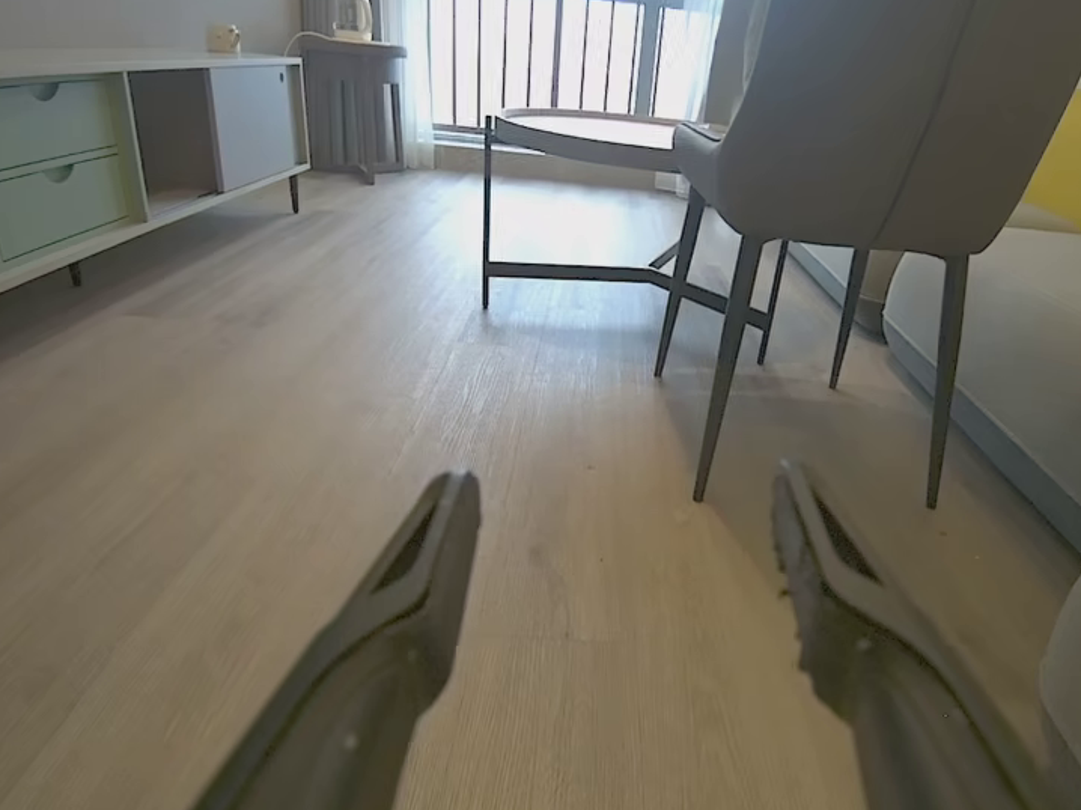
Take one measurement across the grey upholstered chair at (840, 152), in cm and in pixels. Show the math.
True size ≈ 41.3 cm
Edges: (738, 110), (1005, 222)
Size in pixels = √((1005 − 738)² + (222 − 110)²) = 290 px
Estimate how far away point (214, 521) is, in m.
0.990
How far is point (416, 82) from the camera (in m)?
3.669
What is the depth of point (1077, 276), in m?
1.268
